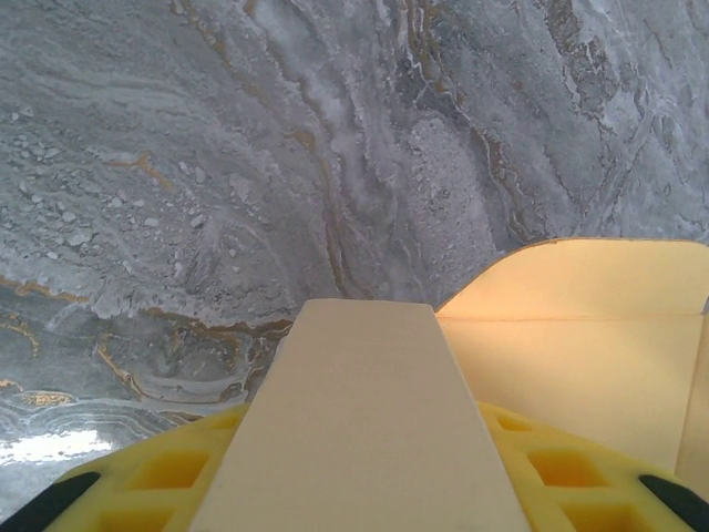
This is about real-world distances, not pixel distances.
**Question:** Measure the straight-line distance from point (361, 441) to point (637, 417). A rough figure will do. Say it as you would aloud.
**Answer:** One hundred forty-nine millimetres.

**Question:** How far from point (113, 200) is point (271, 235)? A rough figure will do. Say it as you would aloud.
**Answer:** Fifty-nine millimetres.

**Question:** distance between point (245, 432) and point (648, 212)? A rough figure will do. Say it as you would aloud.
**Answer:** Four hundred twenty millimetres.

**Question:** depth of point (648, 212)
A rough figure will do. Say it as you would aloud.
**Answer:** Three hundred seventy-eight millimetres.

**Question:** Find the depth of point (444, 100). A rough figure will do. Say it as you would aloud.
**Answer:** Two hundred eighteen millimetres.

